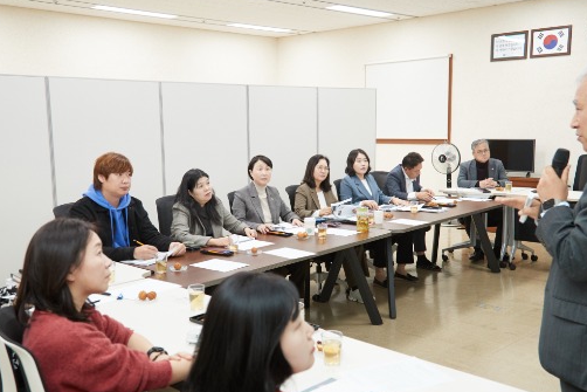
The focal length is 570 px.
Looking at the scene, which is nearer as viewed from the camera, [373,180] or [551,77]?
[373,180]

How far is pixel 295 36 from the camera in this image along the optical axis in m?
10.6

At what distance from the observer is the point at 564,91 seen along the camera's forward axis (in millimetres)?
7418

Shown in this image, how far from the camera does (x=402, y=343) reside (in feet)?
13.0

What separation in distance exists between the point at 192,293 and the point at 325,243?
1.56 m

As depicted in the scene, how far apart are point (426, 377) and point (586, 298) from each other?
1.71ft

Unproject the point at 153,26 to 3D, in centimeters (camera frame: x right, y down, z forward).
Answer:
(-226, -274, 928)

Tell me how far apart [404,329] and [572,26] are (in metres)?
5.10

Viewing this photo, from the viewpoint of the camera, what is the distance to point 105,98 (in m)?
4.92

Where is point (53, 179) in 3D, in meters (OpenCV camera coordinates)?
(-1.93, -0.13, 4.59)

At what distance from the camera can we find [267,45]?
1083cm

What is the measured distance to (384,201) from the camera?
5.80 m

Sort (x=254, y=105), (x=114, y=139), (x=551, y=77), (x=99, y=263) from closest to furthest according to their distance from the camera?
(x=99, y=263) → (x=114, y=139) → (x=254, y=105) → (x=551, y=77)

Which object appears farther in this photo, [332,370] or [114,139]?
[114,139]

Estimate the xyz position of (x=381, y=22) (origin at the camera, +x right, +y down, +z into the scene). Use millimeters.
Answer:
(1423, -2789, 9242)

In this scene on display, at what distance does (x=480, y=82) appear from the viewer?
8217 millimetres

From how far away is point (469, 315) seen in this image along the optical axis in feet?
14.8

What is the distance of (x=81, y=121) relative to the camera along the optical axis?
4.77 meters

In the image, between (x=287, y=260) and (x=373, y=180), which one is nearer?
(x=287, y=260)

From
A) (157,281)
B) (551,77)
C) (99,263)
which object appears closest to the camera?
(99,263)

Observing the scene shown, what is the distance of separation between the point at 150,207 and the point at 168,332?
10.5ft

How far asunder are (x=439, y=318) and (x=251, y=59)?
737 centimetres

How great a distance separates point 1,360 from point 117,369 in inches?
18.4
